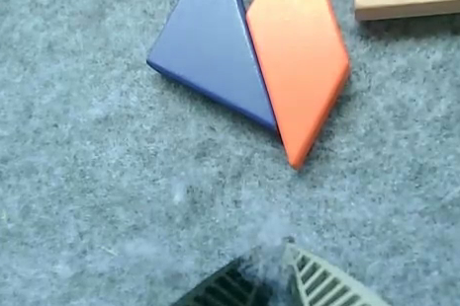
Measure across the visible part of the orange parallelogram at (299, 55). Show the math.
Real span ≈ 2.5 cm
Edge pixels: (261, 67), (343, 43)
Apparent span = √((343 − 261)² + (67 − 43)²) = 85 px
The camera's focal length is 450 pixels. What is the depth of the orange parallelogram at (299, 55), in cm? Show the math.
Distance = focal length × real span ÷ apparent span = 450 × 2.5 ÷ 85 = 13.2 cm
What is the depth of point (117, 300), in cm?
14.6
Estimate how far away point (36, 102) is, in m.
0.155
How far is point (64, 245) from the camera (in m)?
0.150
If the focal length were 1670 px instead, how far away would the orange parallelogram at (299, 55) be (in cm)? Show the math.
Distance = focal length × real span ÷ apparent span = 1670 × 2.5 ÷ 85 = 49.1 cm
